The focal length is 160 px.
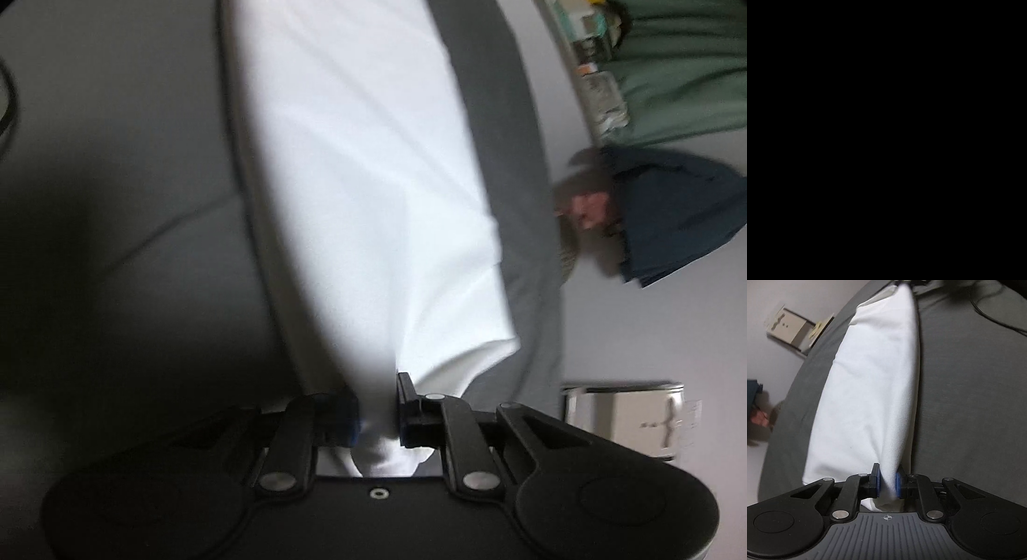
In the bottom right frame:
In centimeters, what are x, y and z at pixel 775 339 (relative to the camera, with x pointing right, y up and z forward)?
(-120.0, 89.2, 126.0)

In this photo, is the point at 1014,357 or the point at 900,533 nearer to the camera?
the point at 900,533

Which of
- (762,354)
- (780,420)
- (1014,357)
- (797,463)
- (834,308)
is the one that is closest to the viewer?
(1014,357)

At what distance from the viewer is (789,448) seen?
0.41 m

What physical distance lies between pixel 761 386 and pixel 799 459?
1457 millimetres

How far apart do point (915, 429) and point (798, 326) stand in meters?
1.85

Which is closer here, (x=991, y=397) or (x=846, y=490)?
(x=846, y=490)

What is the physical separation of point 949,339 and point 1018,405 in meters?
0.13

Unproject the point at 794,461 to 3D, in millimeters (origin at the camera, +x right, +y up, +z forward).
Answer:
(-245, -107, 359)

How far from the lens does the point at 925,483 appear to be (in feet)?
0.29

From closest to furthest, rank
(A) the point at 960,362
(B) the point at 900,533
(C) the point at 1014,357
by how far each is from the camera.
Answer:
(B) the point at 900,533, (C) the point at 1014,357, (A) the point at 960,362

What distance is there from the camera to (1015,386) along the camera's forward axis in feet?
0.39

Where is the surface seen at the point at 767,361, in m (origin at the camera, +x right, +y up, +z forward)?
(-1.279, 0.652, 1.275)

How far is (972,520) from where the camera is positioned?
0.05m

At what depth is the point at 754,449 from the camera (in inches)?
40.72

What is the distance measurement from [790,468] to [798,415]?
0.17 metres

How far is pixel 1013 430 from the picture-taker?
11.0 centimetres

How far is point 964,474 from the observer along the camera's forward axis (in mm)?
125

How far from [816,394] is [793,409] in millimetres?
182

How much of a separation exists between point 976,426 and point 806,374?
24.36 inches

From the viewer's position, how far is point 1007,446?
0.11 meters

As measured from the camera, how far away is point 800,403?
477 mm

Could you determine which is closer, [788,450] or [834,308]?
[788,450]
